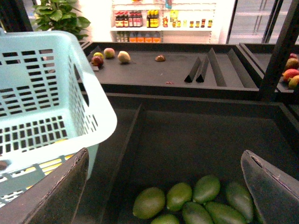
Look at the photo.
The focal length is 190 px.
**The basket at (47,106): left or right of the hand?**
left

**How far is the basket at (47,106) in front of your fingers, counting only the gripper's forward direction, in centimeters? A rough figure will do.**
31 cm

